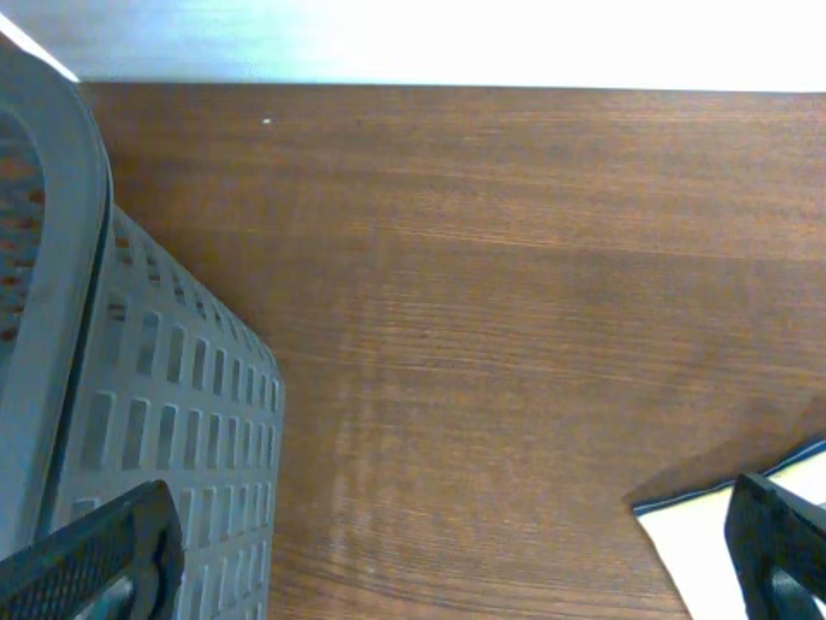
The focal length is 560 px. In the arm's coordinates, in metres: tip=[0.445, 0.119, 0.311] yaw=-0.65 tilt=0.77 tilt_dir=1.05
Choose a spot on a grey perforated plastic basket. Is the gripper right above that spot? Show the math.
Grey perforated plastic basket: pixel (47, 427)
Where the gripper would land: (506, 492)
Offset right in the image ≈ -0.120 m
Offset up in the image ≈ 0.018 m
Image right, in the arm's axes = (cos(yaw), sin(yaw)) = (cos(-0.65), sin(-0.65)) = (0.796, -0.605)
Image up, in the arm's axes = (-sin(yaw), cos(yaw)) = (0.605, 0.796)
Move = offset right × image right + offset up × image up = -0.120 × (0.796, -0.605) + 0.018 × (0.605, 0.796) = (-0.085, 0.087) m
New position = tip + move = (0.445, 0.119) + (-0.085, 0.087) = (0.360, 0.206) m
Distance to move = √((-0.085)² + 0.087²) = 0.122 m
Lined up (within 0.02 m)? 0.122 ≥ 0.02, so no
